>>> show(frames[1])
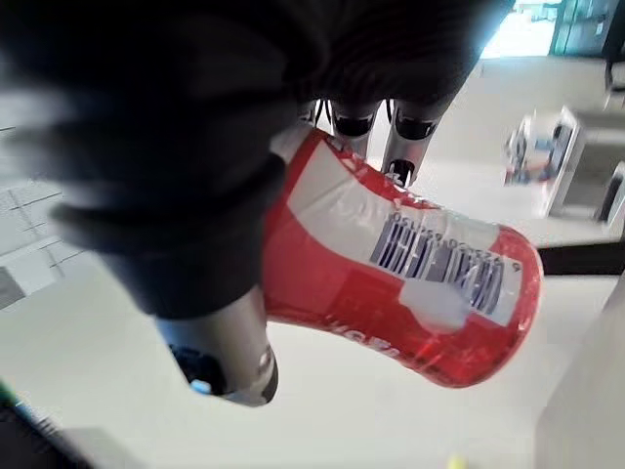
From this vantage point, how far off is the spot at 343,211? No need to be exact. 0.09 m.
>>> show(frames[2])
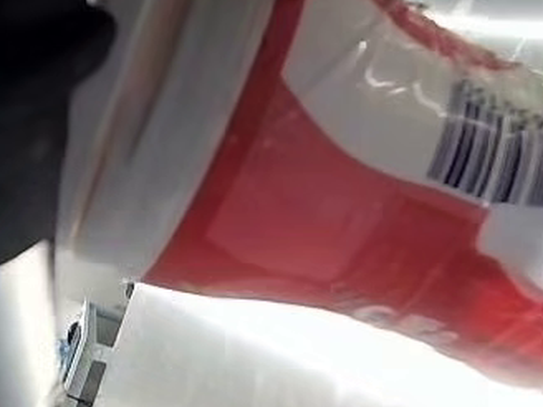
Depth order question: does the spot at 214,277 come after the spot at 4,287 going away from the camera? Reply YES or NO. YES.
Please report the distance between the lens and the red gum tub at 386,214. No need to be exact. 0.10 m.
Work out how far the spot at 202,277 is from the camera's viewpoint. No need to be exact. 0.10 m.
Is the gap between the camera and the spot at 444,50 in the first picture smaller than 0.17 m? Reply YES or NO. YES.
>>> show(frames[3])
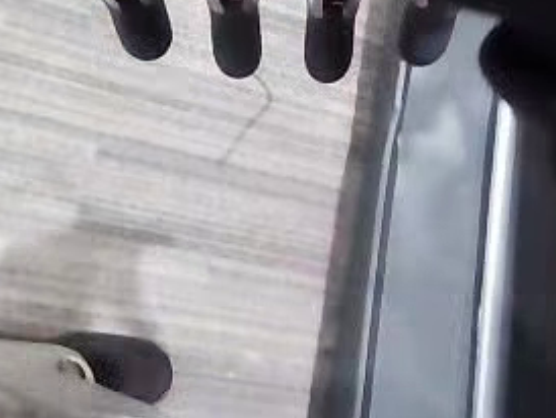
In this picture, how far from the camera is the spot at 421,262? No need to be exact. 0.51 m.
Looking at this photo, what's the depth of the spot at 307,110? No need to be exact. 0.65 m.
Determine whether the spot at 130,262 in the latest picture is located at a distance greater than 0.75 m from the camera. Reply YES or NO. NO.
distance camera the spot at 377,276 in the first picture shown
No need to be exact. 0.09 m.
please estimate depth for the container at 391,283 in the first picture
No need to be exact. 0.09 m.
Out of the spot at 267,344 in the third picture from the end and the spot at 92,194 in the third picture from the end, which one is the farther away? The spot at 267,344 in the third picture from the end.
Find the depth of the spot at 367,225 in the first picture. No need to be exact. 0.09 m.
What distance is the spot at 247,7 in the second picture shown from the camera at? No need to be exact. 0.08 m.
